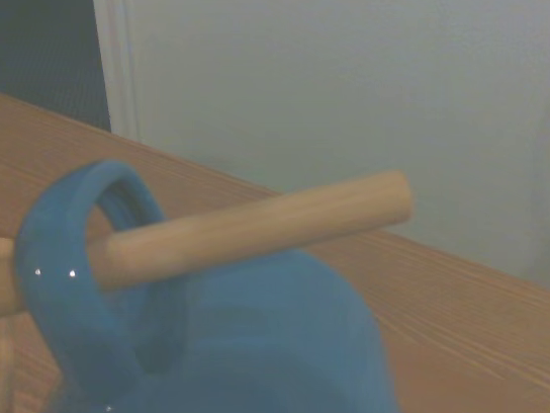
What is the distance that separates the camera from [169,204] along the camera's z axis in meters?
0.444

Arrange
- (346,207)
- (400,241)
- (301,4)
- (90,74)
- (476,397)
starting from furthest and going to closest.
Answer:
1. (90,74)
2. (301,4)
3. (400,241)
4. (476,397)
5. (346,207)

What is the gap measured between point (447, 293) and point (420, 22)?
368 millimetres

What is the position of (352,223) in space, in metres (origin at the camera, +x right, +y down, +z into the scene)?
(0.014, 0.003, 0.112)

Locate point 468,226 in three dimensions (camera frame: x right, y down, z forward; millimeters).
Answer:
(233, 24, 758)

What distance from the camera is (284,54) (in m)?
0.759

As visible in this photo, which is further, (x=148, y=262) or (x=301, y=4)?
(x=301, y=4)

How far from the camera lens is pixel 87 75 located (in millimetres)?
1941

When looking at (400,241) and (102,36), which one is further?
(102,36)

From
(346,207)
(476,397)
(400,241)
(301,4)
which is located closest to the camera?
(346,207)

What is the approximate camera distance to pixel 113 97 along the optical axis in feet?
3.143

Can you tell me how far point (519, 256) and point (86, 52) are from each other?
1699 mm

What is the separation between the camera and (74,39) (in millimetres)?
2114

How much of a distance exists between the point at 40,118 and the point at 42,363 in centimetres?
25.6

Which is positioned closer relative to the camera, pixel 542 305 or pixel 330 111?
pixel 542 305

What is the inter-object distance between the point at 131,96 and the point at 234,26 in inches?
9.37

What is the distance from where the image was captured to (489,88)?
0.657m

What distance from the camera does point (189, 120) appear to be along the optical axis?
902 millimetres

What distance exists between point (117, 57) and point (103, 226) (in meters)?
0.548

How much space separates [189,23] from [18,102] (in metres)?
0.326

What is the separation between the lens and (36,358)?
333mm

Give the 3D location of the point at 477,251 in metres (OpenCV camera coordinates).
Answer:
(0.248, 0.055, 0.771)

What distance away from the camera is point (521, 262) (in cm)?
75.0
